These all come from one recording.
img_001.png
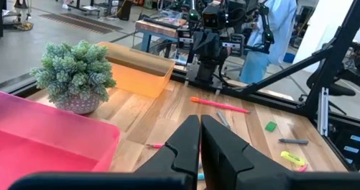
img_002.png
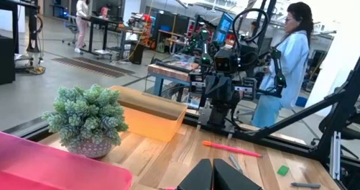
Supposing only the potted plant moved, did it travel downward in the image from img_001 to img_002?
yes
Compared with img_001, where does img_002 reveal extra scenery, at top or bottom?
top
